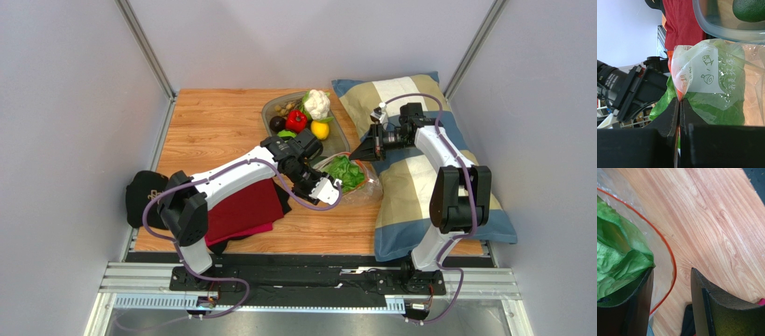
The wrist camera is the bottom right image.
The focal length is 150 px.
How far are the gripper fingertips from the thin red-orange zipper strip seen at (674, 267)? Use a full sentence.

The separation between the fingertips and the thin red-orange zipper strip seen at (674, 267) measures 13 centimeters.

